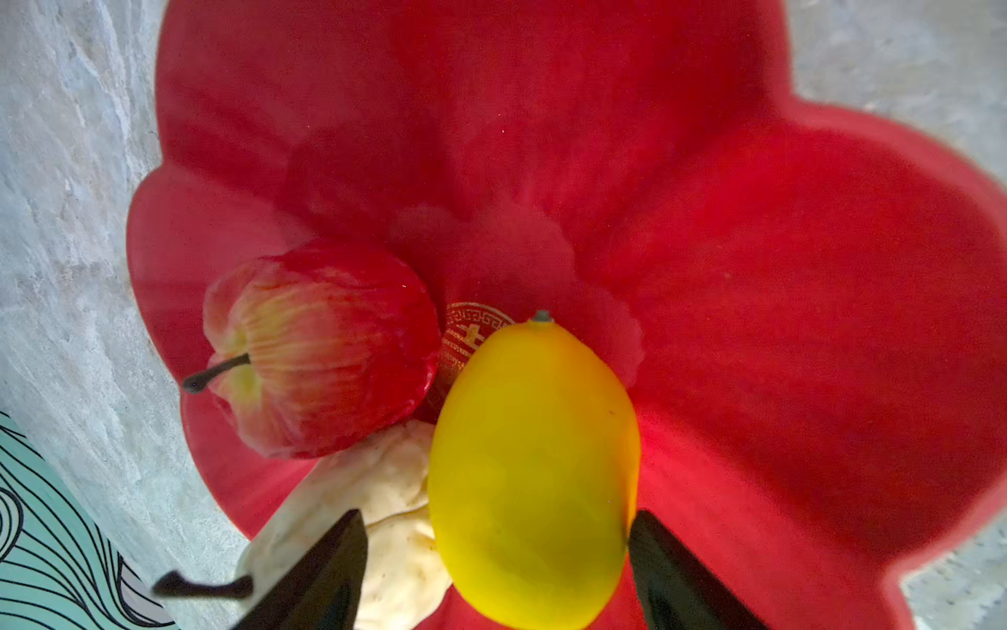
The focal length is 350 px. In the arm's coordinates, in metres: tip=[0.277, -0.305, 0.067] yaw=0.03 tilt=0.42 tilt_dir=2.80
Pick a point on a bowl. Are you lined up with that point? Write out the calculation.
Bowl: pixel (763, 273)
Where the gripper would land: (493, 528)
Error right in the image ~ 0.055 m
Error up in the image ~ 0.063 m
Image right, in the arm's axes = (cos(yaw), sin(yaw)) = (cos(0.03), sin(0.03)) = (1.000, 0.030)
Image up, in the arm's axes = (-sin(yaw), cos(yaw)) = (-0.030, 1.000)
Move = error right * image right + error up * image up = 0.055 * (1.000, 0.030) + 0.063 * (-0.030, 1.000) = (0.053, 0.065) m
Goal = tip + move = (0.277, -0.305) + (0.053, 0.065) = (0.330, -0.240) m
Distance to move = sqrt(0.053**2 + 0.065**2) = 0.084 m
Lined up (within 0.02 m)? 0.084 >= 0.02, so no
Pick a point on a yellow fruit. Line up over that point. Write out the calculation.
Yellow fruit: pixel (534, 474)
Where the gripper would land: (493, 528)
Error right in the image ~ 0.011 m
Error up in the image ~ 0.021 m
Image right, in the arm's axes = (cos(yaw), sin(yaw)) = (cos(0.03), sin(0.03)) = (1.000, 0.030)
Image up, in the arm's axes = (-sin(yaw), cos(yaw)) = (-0.030, 1.000)
Move = error right * image right + error up * image up = 0.011 * (1.000, 0.030) + 0.021 * (-0.030, 1.000) = (0.010, 0.021) m
Goal = tip + move = (0.277, -0.305) + (0.010, 0.021) = (0.287, -0.284) m
Distance to move = sqrt(0.010**2 + 0.021**2) = 0.023 m
Already lined up (within 0.02 m)? 0.023 >= 0.02, so no
